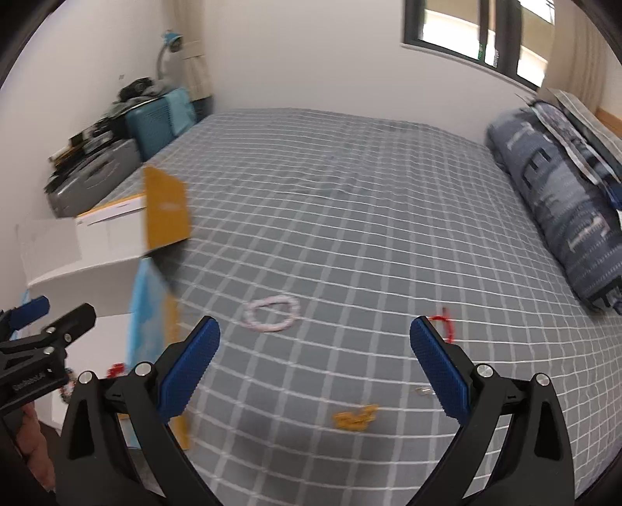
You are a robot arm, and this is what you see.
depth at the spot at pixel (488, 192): 65.1 centimetres
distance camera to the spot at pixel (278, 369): 27.9 centimetres
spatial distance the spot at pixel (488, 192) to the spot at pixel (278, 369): 82.0 centimetres
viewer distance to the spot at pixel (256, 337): 30.9 centimetres
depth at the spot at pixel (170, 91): 81.1 centimetres
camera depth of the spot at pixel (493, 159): 77.9 centimetres
